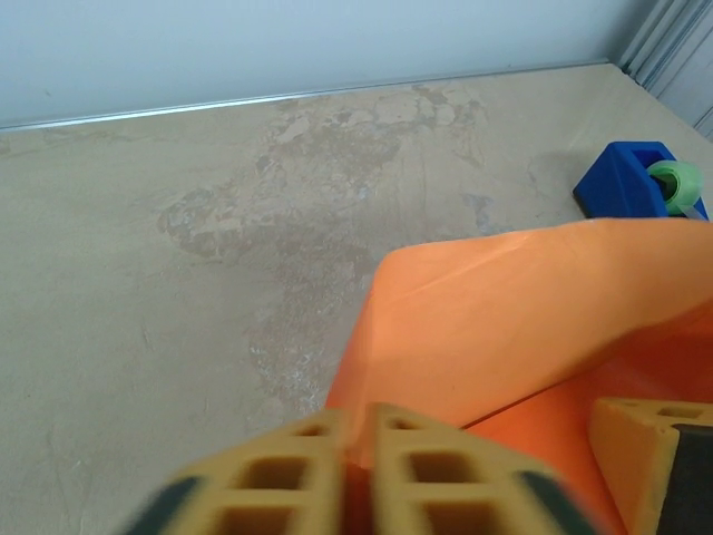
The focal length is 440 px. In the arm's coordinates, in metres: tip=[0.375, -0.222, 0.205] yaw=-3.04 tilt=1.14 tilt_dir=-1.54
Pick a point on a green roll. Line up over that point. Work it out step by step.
Green roll: pixel (680, 178)
Going straight down, the gripper lands: below the image
Error right in the image ≈ 0.291 m
Error up in the image ≈ 0.252 m
Image right, in the arm's axes = (cos(yaw), sin(yaw)) = (cos(-3.04), sin(-3.04)) = (-0.995, -0.101)
Image up, in the arm's axes = (-sin(yaw), cos(yaw)) = (0.101, -0.995)
Move = error right × image right + error up × image up = 0.291 × (-0.995, -0.101) + 0.252 × (0.101, -0.995) = (-0.264, -0.280) m
Target = tip + move = (0.375, -0.222) + (-0.264, -0.280) = (0.111, -0.502) m
Length of the move = √((-0.264)² + (-0.280)²) = 0.385 m
Lined up already (within 0.02 m)? 0.385 ≥ 0.02, so no
